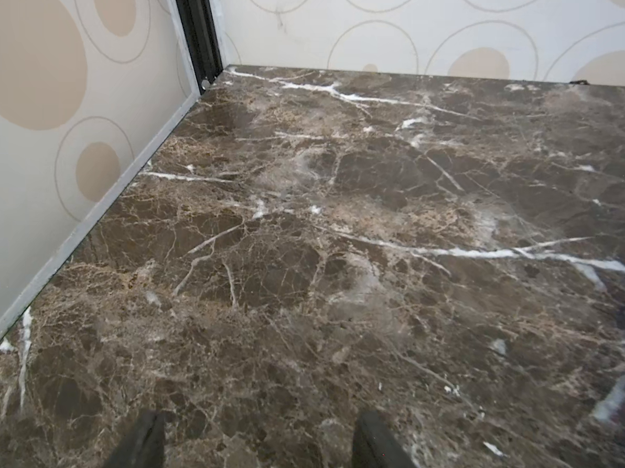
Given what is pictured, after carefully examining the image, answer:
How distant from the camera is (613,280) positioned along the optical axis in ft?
0.77

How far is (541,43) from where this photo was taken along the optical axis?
1.264ft

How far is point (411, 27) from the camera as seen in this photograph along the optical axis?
0.40 metres

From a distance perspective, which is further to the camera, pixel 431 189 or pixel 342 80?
pixel 342 80

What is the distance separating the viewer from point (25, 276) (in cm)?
27.0

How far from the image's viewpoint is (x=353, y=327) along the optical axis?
0.21 meters

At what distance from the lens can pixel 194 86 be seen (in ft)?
1.53

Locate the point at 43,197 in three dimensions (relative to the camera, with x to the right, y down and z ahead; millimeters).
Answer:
(-239, -30, 278)

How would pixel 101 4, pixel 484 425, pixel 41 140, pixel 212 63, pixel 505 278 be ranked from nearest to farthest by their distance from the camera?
1. pixel 484 425
2. pixel 505 278
3. pixel 41 140
4. pixel 101 4
5. pixel 212 63

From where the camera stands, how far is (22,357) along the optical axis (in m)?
0.20

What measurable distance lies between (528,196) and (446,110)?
110 millimetres

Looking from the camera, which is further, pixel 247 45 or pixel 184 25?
pixel 247 45

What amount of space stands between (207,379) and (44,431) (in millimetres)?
94

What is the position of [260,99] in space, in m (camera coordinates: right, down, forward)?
(-0.059, -0.136, 0.376)

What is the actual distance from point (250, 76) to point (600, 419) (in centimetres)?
39.4

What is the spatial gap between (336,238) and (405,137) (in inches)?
4.85

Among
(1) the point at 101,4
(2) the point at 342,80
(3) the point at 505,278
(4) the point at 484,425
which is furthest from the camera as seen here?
(2) the point at 342,80

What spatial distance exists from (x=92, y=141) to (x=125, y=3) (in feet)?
0.45

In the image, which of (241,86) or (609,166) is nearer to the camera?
(609,166)

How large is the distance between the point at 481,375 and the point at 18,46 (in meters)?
0.38

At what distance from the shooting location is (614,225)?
0.852 feet

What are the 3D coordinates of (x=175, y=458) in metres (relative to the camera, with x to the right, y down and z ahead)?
(-0.070, 0.106, 0.169)

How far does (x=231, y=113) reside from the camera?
362 millimetres
